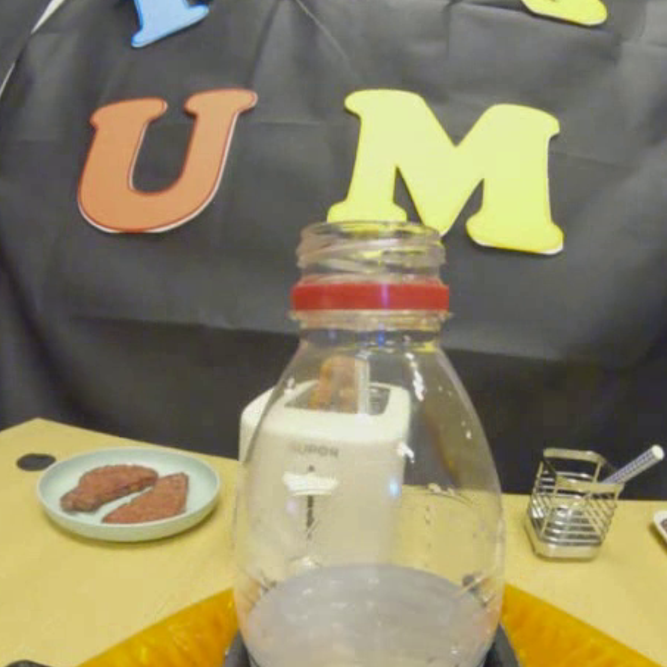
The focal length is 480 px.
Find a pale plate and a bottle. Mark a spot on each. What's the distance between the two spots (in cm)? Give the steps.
Pale plate: at (168, 461), depth ≈ 53.6 cm
Bottle: at (371, 520), depth ≈ 8.6 cm
Offset in the image plane ≈ 24.7 cm
Depth offset = 53.6 − 8.6 = 45.0 cm
Total distance = √(offset in the image plane² + depth offset²) = √(24.7² + 45.0²) = 51.3 cm
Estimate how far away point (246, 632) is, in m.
0.10
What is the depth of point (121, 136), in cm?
66.3
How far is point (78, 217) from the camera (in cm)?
68.6
